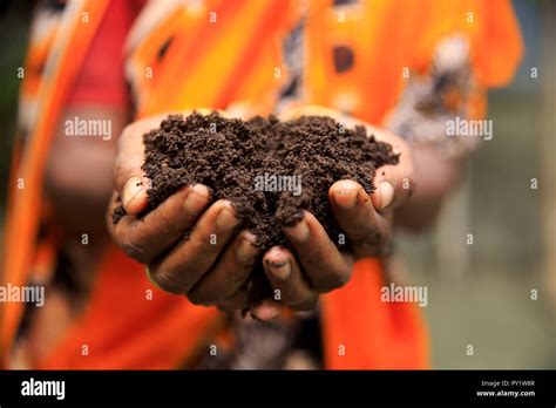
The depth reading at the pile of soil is 72 centimeters.
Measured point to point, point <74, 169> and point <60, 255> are 8 centimeters apart.
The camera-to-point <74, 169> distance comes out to 89 centimeters.
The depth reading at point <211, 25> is 87 centimeters.
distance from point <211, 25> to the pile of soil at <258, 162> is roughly 19 centimeters
